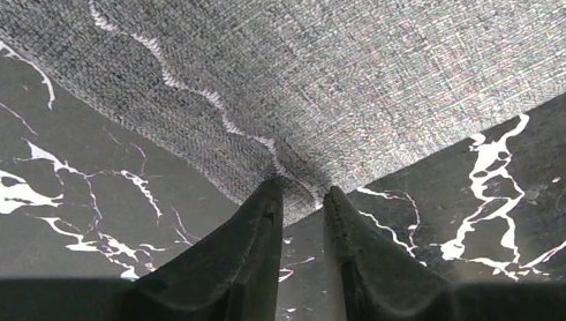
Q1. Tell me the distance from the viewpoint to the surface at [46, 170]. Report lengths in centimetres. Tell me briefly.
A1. I'd estimate 14.5 centimeters.

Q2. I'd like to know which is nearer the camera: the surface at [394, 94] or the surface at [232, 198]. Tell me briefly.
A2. The surface at [394, 94] is in front.

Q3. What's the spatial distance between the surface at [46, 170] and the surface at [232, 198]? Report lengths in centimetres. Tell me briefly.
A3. Roughly 5.5 centimeters in a straight line.

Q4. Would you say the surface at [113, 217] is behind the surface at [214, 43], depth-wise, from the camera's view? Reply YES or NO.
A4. YES

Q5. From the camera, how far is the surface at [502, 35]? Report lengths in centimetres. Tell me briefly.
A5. Looks like 12.7 centimeters.

